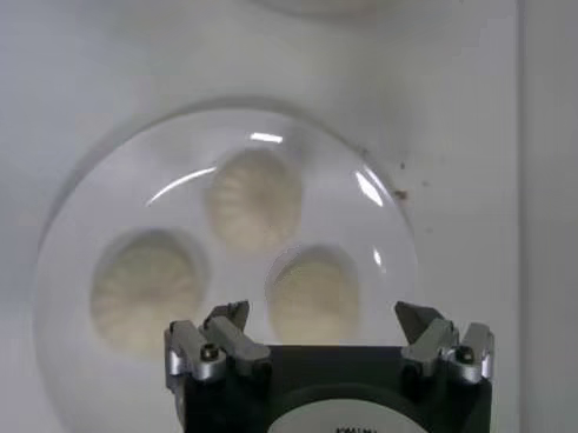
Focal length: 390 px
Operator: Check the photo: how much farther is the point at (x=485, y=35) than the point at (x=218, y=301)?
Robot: 10.2 cm
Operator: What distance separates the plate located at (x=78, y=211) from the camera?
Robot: 29.2 cm
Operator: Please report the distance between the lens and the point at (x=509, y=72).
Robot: 43.7 cm
